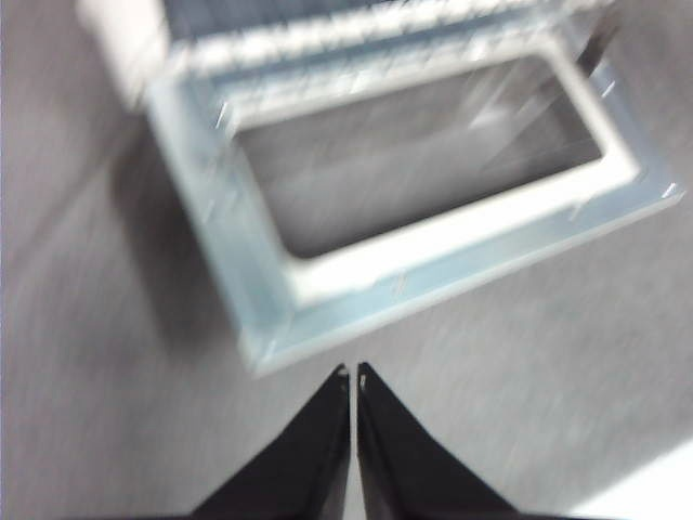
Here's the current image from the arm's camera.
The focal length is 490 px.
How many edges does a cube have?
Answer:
12 edges
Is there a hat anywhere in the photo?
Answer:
No, there is no hat in view.
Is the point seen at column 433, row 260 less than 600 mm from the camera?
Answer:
Yep
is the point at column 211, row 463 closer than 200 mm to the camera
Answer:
Nope
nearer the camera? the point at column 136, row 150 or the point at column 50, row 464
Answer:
The point at column 50, row 464
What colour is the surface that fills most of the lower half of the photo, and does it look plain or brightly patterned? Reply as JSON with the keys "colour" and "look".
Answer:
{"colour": "grey", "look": "plain"}
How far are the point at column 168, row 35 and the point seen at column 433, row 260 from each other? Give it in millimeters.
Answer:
Approximately 173 mm
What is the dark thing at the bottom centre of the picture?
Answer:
The robot's or hand-held gripper
